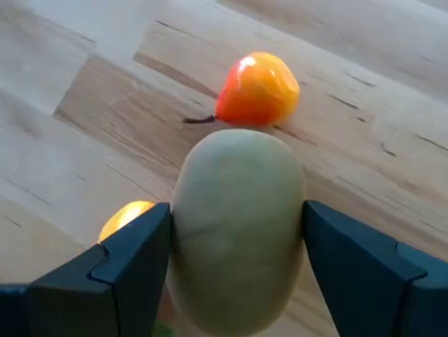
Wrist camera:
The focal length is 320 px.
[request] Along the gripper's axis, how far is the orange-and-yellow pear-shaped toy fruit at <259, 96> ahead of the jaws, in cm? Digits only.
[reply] 2.3
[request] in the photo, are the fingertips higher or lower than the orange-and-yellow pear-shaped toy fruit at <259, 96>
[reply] lower
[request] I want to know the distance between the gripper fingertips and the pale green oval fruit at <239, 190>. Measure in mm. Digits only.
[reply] 13
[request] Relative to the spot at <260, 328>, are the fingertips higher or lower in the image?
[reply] higher
